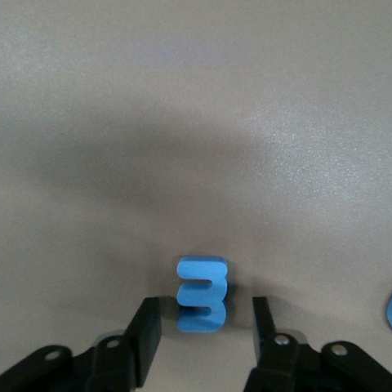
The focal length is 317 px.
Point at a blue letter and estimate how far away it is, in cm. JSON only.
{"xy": [202, 294], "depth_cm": 15.2}
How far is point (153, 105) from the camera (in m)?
0.15
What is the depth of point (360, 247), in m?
0.16
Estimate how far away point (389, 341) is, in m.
0.16
